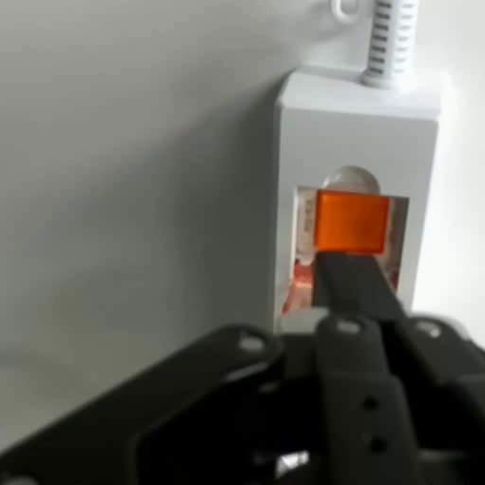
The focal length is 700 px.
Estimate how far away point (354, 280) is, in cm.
15.1
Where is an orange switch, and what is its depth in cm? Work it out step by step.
Pixel: (353, 213)
Endpoints: (315, 219), (386, 225)
Span in pixels = sqrt((386 - 315)**2 + (225 - 219)**2) = 71 px
Real span ~ 2.3 cm
Depth = focal length * real span / span in pixels = 700 * 2.3 / 71 = 22.7 cm
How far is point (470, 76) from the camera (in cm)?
22.8
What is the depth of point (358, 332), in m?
0.126
